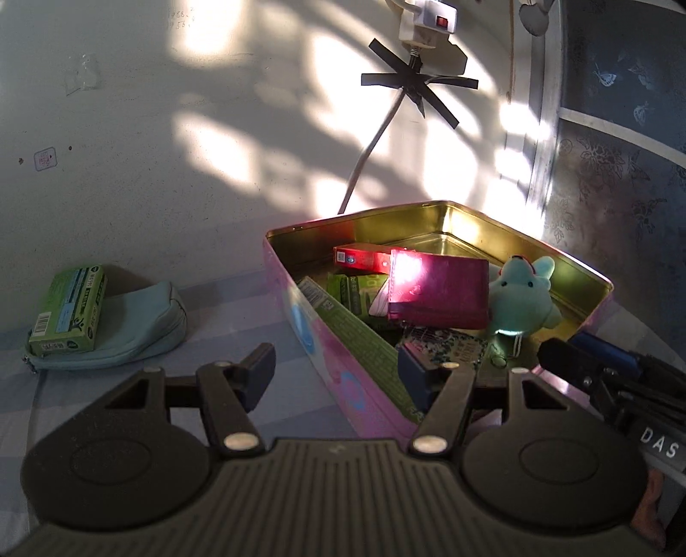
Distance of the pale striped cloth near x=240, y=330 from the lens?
32 centimetres.
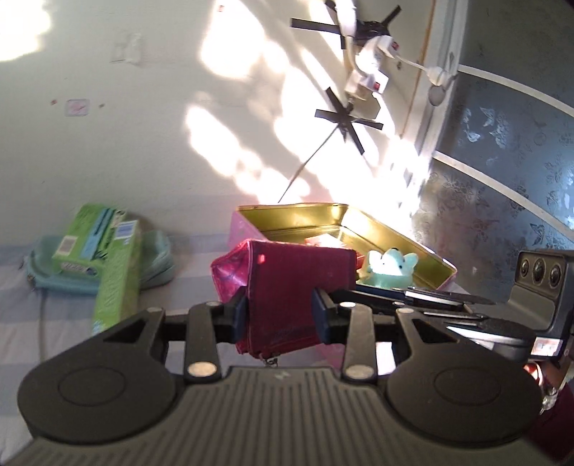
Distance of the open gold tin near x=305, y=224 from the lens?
57 centimetres.
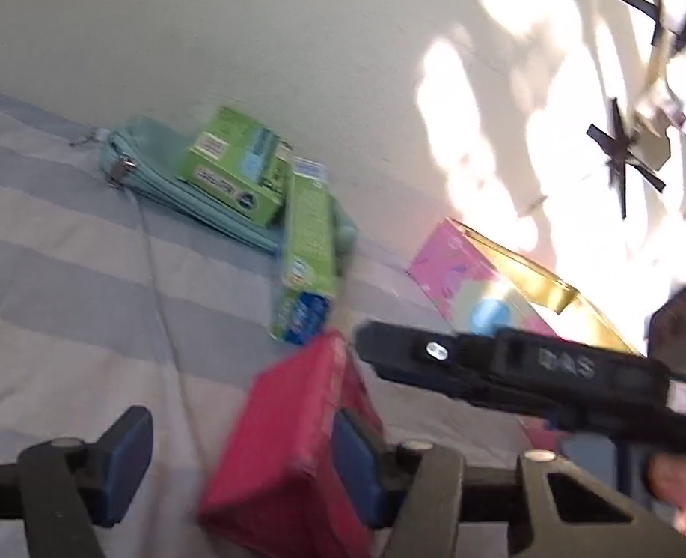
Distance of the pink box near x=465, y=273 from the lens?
52 centimetres.
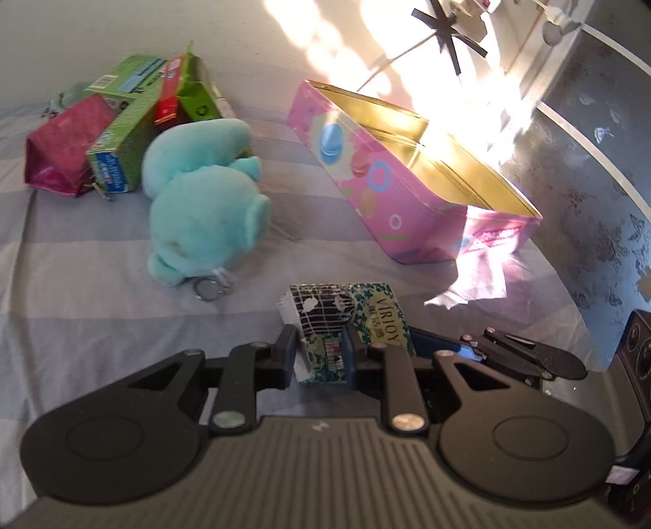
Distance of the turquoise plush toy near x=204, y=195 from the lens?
15 centimetres.
